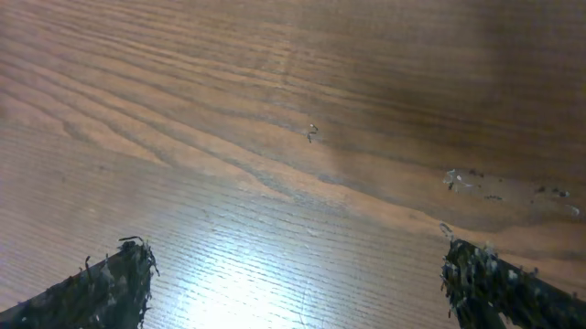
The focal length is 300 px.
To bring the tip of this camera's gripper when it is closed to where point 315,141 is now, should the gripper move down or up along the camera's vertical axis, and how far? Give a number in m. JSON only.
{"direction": "up", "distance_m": 0.051}

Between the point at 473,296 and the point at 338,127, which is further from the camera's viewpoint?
the point at 338,127

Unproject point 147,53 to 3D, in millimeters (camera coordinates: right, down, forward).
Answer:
(-119, -92, 246)

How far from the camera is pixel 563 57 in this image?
19.5 centimetres

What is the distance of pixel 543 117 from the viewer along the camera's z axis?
0.641 feet

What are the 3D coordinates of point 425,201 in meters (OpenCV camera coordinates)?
(0.093, 0.027, 0.204)

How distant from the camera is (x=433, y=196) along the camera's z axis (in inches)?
8.01

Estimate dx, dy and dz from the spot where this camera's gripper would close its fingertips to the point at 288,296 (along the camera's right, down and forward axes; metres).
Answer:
(-0.001, 0.062, 0.121)

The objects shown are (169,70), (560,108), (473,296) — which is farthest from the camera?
(169,70)

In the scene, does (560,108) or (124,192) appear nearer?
(560,108)

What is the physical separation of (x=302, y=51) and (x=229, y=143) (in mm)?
90

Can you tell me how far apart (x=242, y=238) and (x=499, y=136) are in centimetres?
19.4

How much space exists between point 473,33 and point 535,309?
204 mm

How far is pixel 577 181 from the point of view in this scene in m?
0.19

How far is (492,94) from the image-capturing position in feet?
0.66

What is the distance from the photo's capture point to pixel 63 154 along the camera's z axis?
0.831 feet

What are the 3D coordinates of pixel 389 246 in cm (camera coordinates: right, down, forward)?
(6.9, 5.8, 20.6)

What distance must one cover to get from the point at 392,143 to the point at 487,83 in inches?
2.99

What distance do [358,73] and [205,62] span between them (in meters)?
0.12

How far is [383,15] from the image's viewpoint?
0.710 feet

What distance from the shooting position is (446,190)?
0.20 meters

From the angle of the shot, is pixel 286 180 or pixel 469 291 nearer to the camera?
pixel 469 291

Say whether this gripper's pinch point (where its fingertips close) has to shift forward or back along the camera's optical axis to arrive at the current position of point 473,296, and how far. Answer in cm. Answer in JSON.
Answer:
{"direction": "back", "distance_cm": 2.2}

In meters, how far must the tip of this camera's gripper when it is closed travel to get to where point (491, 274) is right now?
0.06

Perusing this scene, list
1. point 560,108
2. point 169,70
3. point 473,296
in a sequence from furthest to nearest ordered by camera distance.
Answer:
point 169,70, point 560,108, point 473,296

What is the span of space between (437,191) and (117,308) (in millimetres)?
194

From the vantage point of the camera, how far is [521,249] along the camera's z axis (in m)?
0.19
